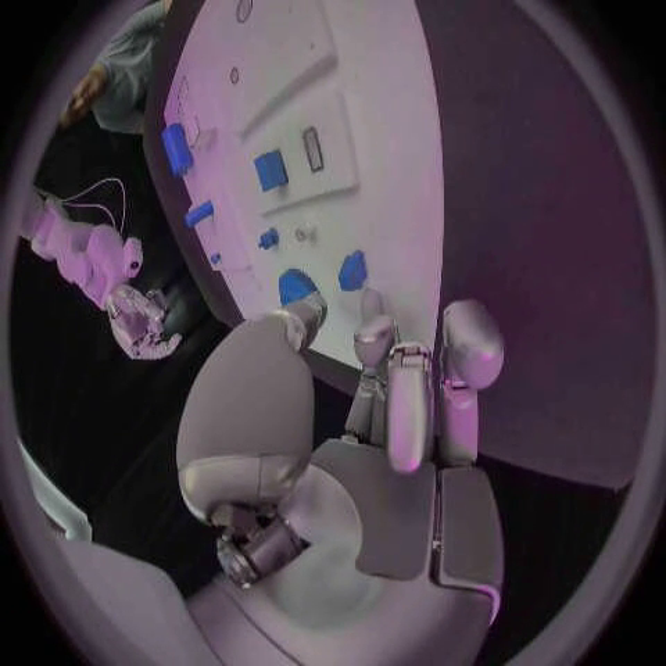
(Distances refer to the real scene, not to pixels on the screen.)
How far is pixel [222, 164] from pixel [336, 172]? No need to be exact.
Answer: 156 millimetres
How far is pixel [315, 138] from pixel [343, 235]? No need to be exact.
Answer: 61 millimetres
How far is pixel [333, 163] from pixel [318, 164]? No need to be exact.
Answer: 12 millimetres
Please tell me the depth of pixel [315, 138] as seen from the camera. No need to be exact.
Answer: 96 millimetres
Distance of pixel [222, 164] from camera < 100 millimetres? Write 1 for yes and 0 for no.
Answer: 0
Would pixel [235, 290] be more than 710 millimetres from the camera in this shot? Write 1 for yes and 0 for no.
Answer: 0
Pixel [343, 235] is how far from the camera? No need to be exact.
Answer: 138 millimetres
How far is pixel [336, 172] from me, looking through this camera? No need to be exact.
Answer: 104 millimetres
